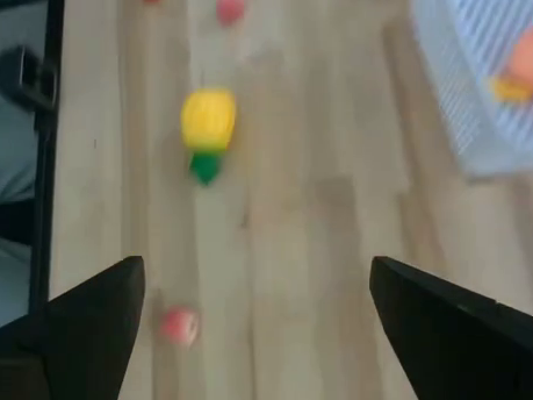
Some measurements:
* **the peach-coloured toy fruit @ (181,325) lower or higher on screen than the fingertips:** lower
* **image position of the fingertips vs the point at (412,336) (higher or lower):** higher
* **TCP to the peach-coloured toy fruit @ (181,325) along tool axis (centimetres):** 15.4
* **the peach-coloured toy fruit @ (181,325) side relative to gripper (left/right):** left
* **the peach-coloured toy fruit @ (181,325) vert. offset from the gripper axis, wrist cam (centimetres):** down by 13.7
